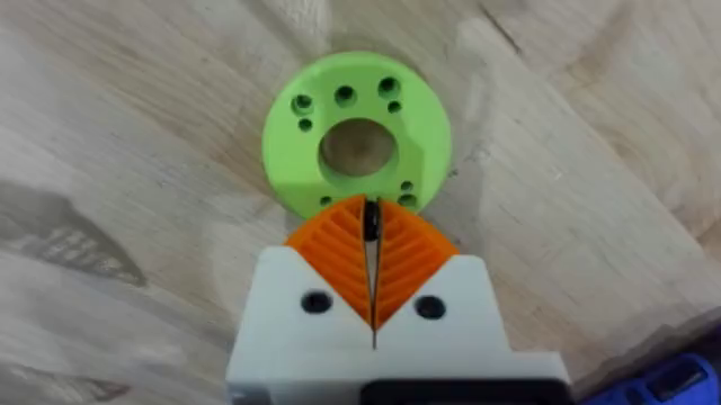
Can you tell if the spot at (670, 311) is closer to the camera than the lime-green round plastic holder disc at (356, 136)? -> No
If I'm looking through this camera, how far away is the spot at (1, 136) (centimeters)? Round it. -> 19
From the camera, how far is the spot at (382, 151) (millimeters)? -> 207
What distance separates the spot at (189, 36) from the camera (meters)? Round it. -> 0.18
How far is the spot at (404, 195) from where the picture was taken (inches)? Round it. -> 8
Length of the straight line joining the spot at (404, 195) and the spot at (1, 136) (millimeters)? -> 194
